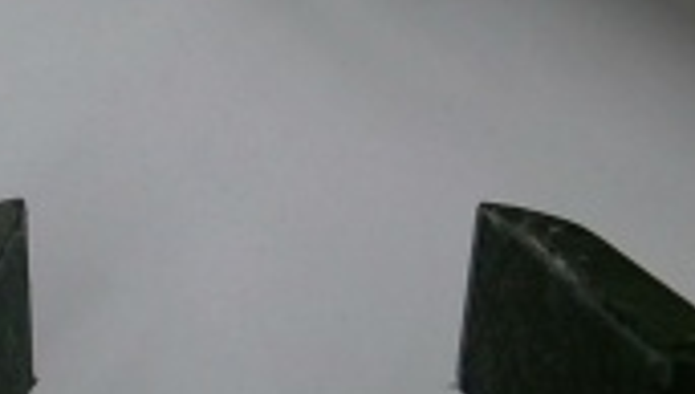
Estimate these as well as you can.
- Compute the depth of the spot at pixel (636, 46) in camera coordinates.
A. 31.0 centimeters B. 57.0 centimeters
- A.
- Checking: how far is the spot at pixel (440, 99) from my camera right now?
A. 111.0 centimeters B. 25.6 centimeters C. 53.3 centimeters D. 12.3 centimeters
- B.
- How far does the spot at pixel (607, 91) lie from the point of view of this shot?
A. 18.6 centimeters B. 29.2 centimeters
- B.
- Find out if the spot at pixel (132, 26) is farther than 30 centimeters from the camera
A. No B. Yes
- A.
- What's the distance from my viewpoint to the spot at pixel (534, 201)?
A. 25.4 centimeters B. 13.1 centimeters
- A.
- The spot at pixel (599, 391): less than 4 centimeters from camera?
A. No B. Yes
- A.
